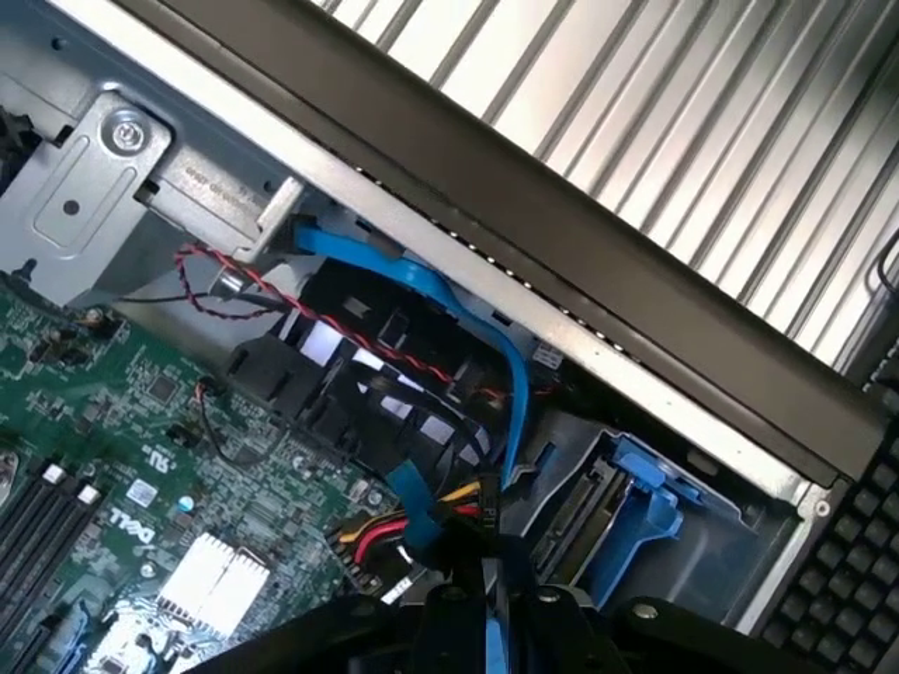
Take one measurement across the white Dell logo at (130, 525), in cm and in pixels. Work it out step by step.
Actual span ≈ 2.6 cm
Edges: (111, 514), (152, 539)
Apparent span = √((152 − 111)² + (539 − 514)²) = 48 px
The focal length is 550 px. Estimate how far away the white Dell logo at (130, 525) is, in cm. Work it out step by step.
Depth = focal length × actual span / apparent span = 550 × 2.6 / 48 = 29.8 cm
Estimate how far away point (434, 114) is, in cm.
16.5
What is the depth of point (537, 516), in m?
0.199
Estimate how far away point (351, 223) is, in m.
0.187
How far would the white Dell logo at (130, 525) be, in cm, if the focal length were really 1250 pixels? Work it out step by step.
Depth = focal length × actual span / apparent span = 1250 × 2.6 / 48 = 67.7 cm
